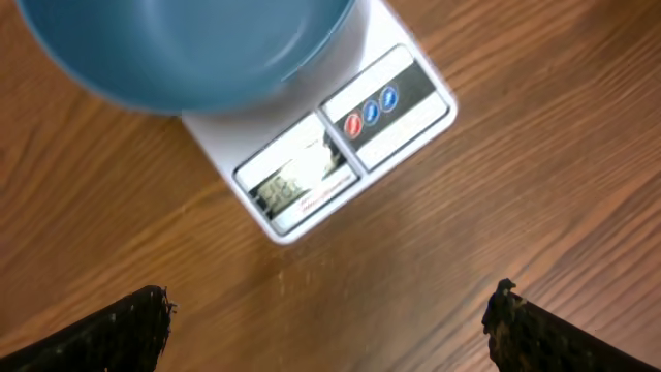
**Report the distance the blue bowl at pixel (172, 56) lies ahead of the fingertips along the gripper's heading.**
I'd say 15.1 cm.

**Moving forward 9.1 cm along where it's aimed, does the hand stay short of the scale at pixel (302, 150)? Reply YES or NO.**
YES

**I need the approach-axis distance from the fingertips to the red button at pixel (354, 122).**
14.6 cm or so.

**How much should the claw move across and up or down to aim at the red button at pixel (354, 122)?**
Move 1.6 cm right and 1.3 cm up.

